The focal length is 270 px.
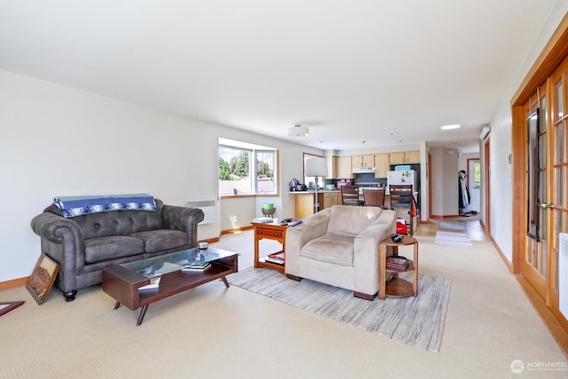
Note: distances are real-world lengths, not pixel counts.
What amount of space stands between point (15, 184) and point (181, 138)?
7.08 feet

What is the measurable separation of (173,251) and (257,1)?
108 inches

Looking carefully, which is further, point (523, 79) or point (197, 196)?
point (197, 196)

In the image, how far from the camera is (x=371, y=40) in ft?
7.18

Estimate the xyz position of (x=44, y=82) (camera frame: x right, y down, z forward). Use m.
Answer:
(-2.73, -1.22, 3.10)

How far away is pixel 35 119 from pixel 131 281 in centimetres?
247

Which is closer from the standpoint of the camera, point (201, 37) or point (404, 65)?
point (201, 37)

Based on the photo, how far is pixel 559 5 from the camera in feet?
5.56

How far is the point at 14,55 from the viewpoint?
2470mm

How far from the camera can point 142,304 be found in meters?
1.98

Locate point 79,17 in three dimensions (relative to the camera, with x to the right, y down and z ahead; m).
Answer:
(-1.44, -1.21, 1.91)

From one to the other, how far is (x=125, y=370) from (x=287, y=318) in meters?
1.10

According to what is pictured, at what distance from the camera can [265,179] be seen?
6.77 m

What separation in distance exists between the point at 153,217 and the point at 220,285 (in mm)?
1552

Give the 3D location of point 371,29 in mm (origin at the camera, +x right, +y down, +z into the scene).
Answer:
(666, -1211, 2032)

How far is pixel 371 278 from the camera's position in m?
2.39

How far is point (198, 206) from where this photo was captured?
4.74m

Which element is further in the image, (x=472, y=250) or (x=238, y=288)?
(x=472, y=250)

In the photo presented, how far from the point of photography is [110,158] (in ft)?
12.0

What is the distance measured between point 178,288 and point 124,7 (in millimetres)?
2077

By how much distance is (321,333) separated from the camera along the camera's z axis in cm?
190

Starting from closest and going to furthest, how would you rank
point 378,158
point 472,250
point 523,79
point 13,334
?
1. point 13,334
2. point 523,79
3. point 472,250
4. point 378,158

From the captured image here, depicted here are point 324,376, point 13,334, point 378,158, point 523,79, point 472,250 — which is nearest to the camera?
point 324,376
